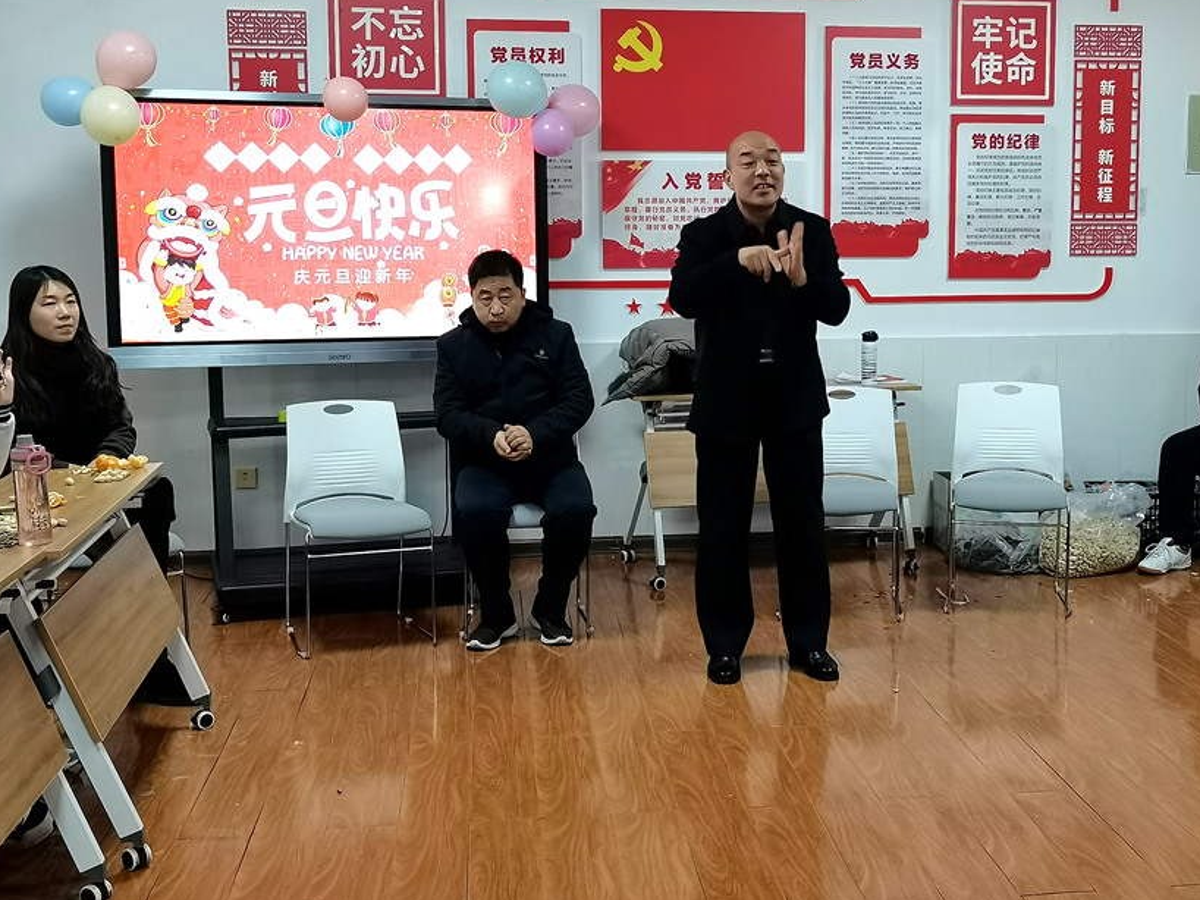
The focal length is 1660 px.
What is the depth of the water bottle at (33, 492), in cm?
355.2
